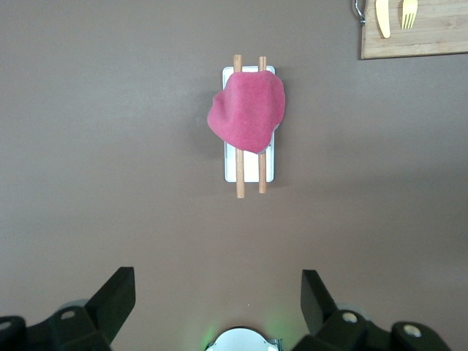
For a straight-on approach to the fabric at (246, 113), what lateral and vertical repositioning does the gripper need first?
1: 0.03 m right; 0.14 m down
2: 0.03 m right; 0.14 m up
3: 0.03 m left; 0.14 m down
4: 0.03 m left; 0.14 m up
2
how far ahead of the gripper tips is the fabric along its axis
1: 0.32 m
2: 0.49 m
1
